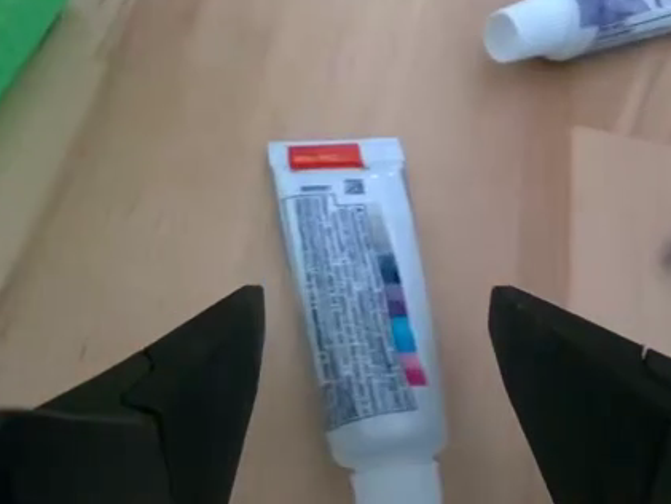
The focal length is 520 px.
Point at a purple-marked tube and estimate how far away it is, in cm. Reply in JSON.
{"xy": [614, 3], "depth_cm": 15.3}
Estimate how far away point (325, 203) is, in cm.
13.4
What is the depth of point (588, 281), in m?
0.136
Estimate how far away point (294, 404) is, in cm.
11.8
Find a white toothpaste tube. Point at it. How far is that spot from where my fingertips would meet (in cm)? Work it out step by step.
Where the fingertips would meet: pixel (382, 313), depth ≈ 11.0 cm
White toothpaste tube: pixel (354, 315), depth ≈ 11.7 cm
Forward = object depth - fingertip depth = 11.7 - 11.0 = 0.7 cm
Right of the fingertips ≈ -0.6 cm
Down from the fingertips ≈ 0.2 cm
Straight-line distance = sqrt(forward^2 + right^2 + down^2) = sqrt(0.7^2 + (-0.6)^2 + 0.2^2) = 0.9 cm
